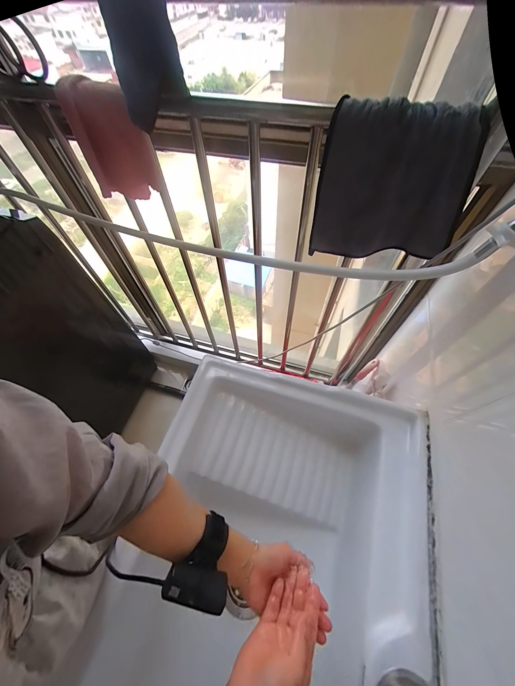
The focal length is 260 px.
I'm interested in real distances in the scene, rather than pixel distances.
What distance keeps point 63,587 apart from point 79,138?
2.858ft

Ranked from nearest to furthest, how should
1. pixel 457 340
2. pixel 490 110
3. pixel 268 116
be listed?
pixel 490 110, pixel 268 116, pixel 457 340

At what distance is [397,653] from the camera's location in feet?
1.197

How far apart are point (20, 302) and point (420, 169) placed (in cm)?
150.4

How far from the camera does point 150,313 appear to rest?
4.404ft

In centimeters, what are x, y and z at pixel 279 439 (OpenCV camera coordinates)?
(5.3, 23.5, 62.4)

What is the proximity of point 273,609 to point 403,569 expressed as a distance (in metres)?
0.230

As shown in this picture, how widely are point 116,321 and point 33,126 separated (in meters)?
0.817

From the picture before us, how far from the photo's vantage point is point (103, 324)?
50.70 inches

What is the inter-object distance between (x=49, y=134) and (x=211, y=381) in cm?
74.3

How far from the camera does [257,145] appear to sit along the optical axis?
1.619ft

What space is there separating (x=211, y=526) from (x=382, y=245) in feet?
1.891

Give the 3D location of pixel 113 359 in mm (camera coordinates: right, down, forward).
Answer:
(-789, 88, 1401)

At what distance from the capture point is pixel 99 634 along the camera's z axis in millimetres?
411

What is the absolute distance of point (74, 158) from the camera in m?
0.695

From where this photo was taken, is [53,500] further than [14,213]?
No

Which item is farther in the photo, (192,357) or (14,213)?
(192,357)

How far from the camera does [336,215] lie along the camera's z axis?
0.504 m

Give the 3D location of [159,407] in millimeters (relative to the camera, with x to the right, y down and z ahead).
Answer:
(-510, 333, 1336)

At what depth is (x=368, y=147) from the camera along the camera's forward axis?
399 mm

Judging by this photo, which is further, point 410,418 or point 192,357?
point 192,357

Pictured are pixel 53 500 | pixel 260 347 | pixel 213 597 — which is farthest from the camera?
pixel 260 347

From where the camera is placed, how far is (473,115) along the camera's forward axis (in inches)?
13.37
